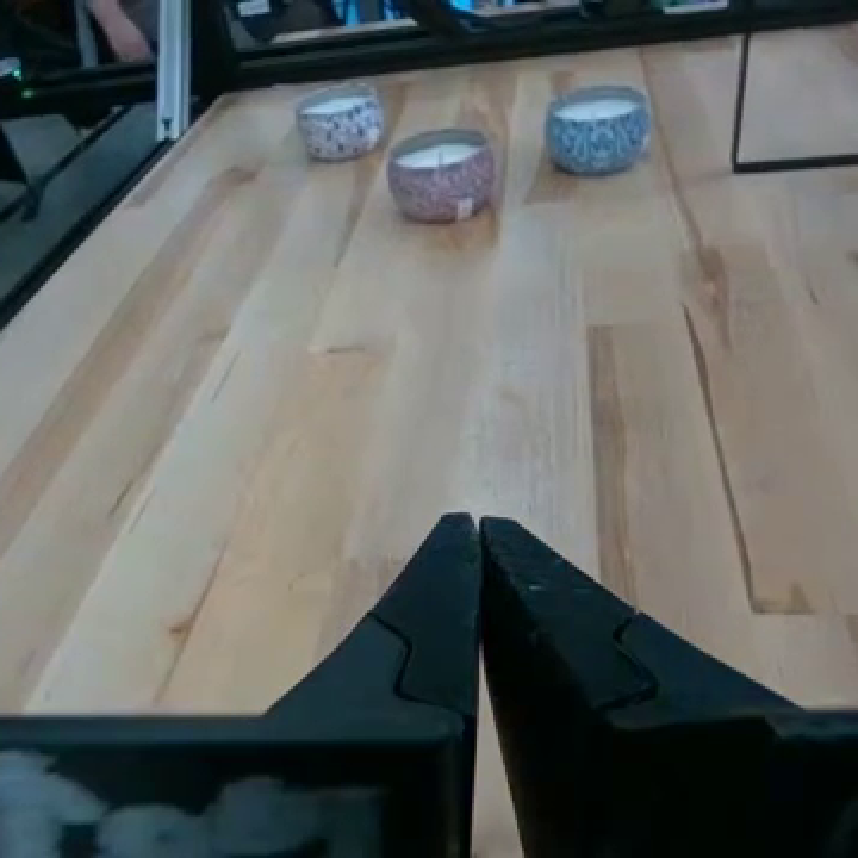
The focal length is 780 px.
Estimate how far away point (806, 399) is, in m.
0.296
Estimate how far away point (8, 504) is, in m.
0.320
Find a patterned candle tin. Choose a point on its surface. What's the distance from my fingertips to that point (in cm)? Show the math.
Where the fingertips would meet: at (492, 558), depth ~ 10.9 cm
Patterned candle tin: at (339, 115), depth ~ 52.8 cm
Forward = object depth - fingertip depth = 52.8 - 10.9 = 41.9 cm
Right of the fingertips ~ -6.3 cm
Down from the fingertips ~ -23.0 cm
Distance = sqrt(forward**2 + right**2 + down**2) = sqrt(41.9**2 + (-6.3)**2 + (-23.0)**2) = 48.2 cm
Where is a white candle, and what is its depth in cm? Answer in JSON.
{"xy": [446, 153], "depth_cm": 45.5}
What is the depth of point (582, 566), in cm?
25.3
